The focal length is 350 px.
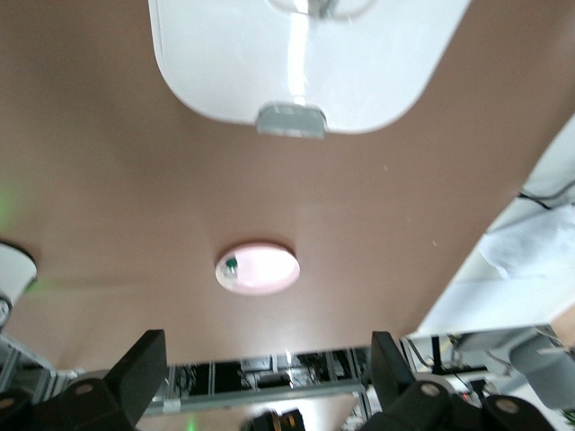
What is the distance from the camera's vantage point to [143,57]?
0.413m

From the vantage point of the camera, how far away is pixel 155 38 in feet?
0.851

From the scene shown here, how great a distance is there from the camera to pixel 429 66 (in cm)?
30.1

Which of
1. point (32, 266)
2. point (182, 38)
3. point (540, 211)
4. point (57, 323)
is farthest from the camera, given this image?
point (57, 323)

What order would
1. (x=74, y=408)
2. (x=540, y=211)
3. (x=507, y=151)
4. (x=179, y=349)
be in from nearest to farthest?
1. (x=74, y=408)
2. (x=507, y=151)
3. (x=540, y=211)
4. (x=179, y=349)

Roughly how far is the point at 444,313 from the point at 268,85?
106.2 centimetres

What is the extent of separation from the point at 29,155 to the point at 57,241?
0.661ft

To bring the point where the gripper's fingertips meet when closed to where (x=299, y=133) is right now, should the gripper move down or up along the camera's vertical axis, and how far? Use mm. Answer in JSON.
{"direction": "up", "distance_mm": 144}

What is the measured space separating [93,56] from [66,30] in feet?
0.110

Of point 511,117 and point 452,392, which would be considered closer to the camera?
point 452,392

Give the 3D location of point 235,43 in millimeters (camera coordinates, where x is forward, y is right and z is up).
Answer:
(268, -42, 136)

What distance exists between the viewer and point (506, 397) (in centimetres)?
9.9

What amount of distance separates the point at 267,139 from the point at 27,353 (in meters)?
0.978

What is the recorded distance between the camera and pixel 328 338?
114.0cm

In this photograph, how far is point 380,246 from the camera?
0.771 meters

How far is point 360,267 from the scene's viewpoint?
824 millimetres

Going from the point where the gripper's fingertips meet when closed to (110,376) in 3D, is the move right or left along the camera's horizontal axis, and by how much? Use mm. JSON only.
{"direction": "left", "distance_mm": 50}

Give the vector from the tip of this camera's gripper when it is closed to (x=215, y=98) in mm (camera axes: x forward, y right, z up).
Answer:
(135, -54, 167)

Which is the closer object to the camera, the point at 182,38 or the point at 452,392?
the point at 452,392

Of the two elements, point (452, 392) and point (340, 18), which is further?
point (340, 18)

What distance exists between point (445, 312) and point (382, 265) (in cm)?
43.5

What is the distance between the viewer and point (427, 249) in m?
0.799

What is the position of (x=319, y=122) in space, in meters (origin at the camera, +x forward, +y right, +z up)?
(0.326, 0.027, 0.091)

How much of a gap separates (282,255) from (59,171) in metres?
0.422

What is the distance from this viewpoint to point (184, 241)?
26.65 inches

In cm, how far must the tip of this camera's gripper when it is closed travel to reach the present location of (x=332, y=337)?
103.7

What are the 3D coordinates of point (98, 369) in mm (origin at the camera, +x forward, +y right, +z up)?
(1128, -628, -492)
